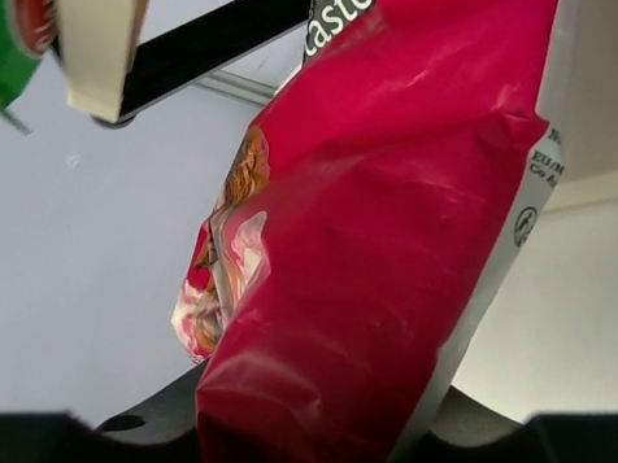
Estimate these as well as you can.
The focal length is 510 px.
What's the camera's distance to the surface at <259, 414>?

About 2.8 in.

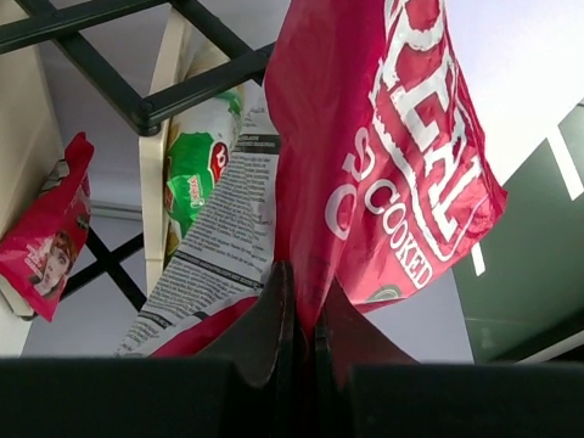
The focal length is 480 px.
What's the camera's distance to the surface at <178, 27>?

About 21.3 in.

